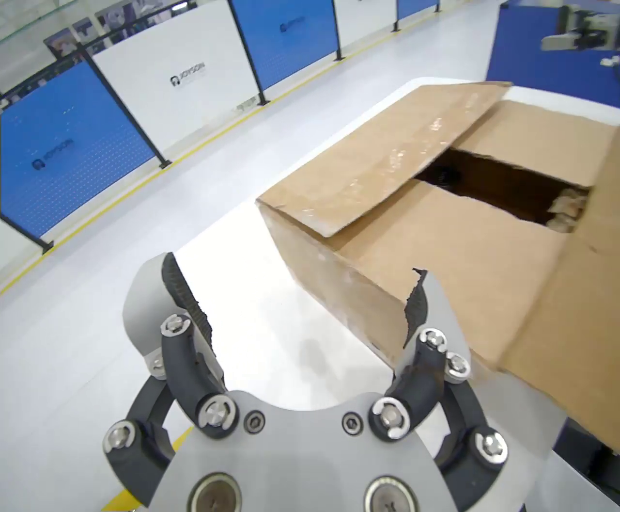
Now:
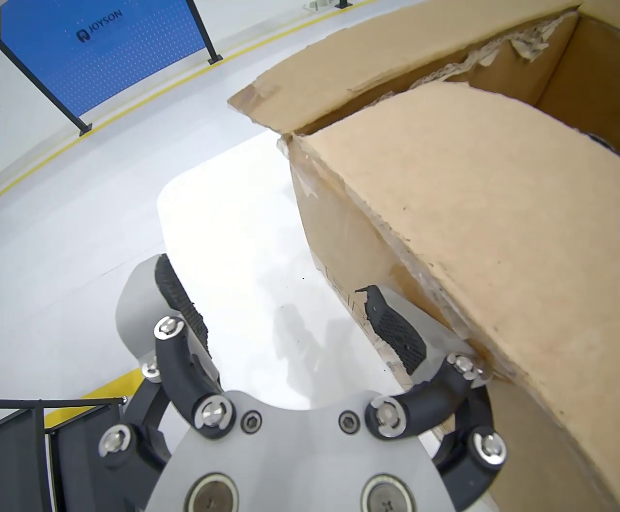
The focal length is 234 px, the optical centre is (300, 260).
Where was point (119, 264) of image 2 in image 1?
[100, 369]
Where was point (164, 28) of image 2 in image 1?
[115, 147]
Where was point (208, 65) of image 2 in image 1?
[159, 170]
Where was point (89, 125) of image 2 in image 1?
[51, 242]
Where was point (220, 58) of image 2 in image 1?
[169, 162]
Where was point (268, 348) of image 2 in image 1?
[266, 362]
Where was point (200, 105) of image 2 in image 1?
[158, 204]
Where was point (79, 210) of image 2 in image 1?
[50, 325]
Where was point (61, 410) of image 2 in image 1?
out of view
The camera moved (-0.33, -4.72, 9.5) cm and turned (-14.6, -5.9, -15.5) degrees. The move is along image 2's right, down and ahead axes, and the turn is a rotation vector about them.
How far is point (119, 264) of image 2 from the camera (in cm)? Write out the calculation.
Match in image 1: (100, 369)
Lens distortion: too large to triangulate
Estimated depth: about 121.9 cm
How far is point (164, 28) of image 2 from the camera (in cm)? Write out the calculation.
Match in image 1: (115, 147)
Lens distortion: too large to triangulate
Estimated depth: about 173.0 cm
